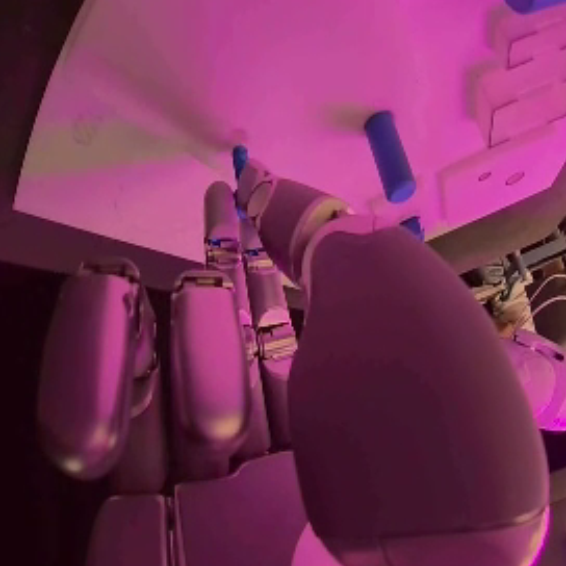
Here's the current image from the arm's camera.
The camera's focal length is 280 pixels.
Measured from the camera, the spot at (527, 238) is 46.8 centimeters away.
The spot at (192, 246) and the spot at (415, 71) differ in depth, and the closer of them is the spot at (415, 71).
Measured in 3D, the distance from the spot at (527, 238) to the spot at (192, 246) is 66.3 centimeters.
